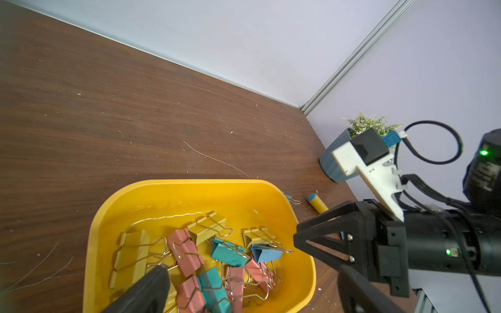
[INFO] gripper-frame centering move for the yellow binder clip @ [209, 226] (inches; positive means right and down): [-2.3, 3.6]
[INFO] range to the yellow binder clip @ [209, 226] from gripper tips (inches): 6.5
